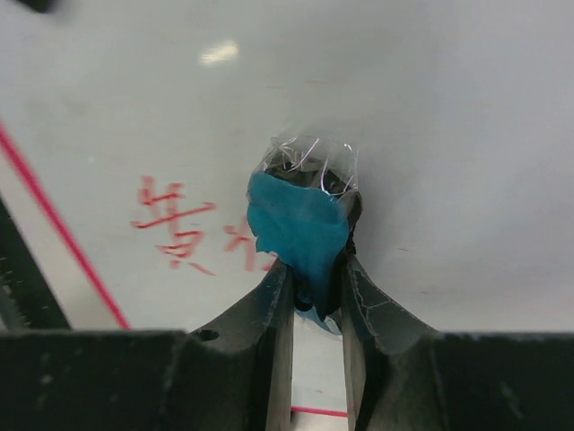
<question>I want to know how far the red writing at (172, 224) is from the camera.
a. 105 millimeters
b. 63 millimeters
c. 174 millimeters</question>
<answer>c</answer>
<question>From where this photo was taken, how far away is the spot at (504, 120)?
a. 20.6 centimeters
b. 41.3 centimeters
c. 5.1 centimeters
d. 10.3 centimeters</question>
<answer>d</answer>
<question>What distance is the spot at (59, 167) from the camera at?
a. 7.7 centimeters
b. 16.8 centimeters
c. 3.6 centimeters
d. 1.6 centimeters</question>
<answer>b</answer>
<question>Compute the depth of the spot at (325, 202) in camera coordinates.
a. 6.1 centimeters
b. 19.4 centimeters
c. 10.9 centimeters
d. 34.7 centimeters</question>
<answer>c</answer>
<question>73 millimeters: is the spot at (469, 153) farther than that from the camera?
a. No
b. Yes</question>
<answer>b</answer>
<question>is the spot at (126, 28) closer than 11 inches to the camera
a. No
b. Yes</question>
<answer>b</answer>
